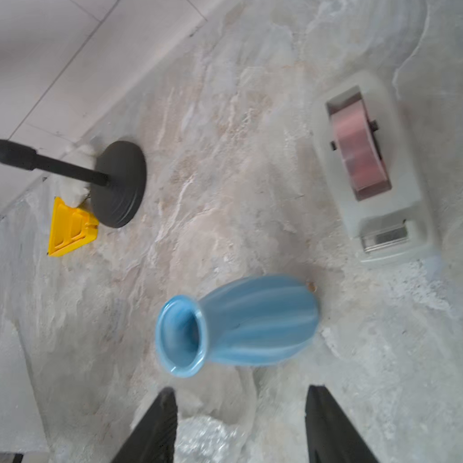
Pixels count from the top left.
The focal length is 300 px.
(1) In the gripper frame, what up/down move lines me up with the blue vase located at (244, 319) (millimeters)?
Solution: You'd move 36 mm down.
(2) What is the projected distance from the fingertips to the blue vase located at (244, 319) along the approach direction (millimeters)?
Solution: 71 mm or so.
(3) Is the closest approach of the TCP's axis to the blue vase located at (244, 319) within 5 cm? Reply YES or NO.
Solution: YES
